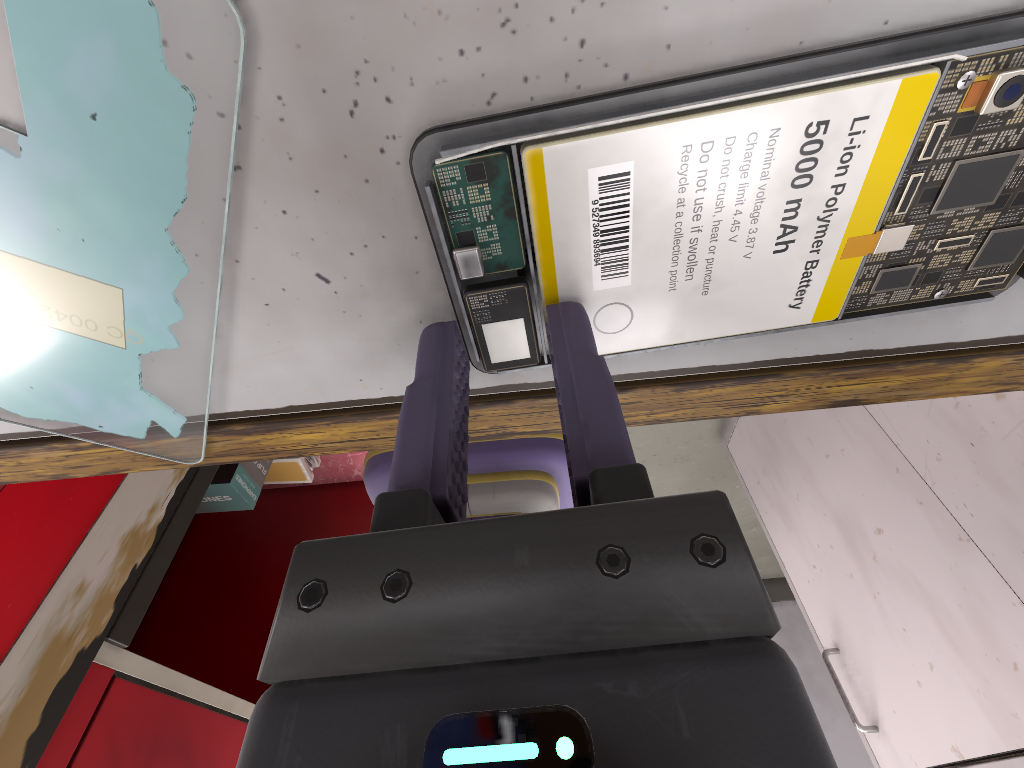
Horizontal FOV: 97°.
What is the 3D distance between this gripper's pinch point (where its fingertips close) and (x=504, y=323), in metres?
0.004

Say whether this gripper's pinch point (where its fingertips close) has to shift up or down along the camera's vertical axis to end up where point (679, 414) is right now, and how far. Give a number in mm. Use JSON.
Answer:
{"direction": "down", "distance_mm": 26}

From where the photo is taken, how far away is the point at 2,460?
169 mm

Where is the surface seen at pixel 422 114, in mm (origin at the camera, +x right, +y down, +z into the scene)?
(-19, -58, 98)

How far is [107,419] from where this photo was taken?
155mm

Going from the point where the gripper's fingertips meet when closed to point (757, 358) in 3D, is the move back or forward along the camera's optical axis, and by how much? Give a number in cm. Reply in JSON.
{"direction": "forward", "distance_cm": 2.3}

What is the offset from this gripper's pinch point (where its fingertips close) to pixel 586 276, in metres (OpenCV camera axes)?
(0.021, -0.014, -0.011)

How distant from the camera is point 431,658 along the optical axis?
0.059 m

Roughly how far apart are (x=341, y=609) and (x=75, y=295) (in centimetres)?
12.3

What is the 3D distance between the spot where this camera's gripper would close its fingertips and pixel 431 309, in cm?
2.3

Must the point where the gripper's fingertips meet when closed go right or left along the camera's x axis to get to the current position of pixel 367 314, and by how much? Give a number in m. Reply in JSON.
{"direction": "left", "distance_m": 0.041}

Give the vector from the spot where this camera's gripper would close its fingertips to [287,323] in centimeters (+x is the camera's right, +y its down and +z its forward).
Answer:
(-6.5, -0.4, 0.5)

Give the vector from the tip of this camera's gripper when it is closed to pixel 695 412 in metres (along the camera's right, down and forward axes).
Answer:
(0.070, 0.025, 0.037)

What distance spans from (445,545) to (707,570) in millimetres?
37

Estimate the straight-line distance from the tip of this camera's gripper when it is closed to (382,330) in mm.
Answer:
38

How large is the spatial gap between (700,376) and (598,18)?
11.0 centimetres

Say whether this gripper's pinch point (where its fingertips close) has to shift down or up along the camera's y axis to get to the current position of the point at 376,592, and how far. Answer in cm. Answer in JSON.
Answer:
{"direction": "down", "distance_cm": 4.5}

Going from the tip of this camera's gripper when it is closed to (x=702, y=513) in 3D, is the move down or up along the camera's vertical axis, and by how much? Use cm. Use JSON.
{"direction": "down", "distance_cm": 3.3}

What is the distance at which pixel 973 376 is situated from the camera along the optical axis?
16.0 cm

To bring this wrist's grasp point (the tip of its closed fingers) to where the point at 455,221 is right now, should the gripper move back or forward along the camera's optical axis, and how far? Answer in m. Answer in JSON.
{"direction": "back", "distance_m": 0.020}
